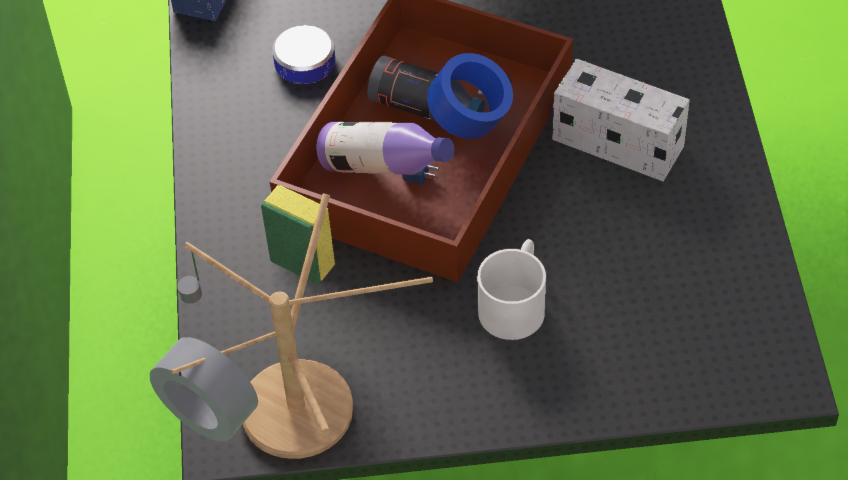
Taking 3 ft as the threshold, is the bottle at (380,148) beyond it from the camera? yes
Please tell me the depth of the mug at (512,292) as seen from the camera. 7.6 ft
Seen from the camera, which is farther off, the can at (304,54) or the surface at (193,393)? the can at (304,54)
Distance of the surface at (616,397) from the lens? 7.3 ft
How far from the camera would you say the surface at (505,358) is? 7.5 ft
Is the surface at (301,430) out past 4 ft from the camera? yes
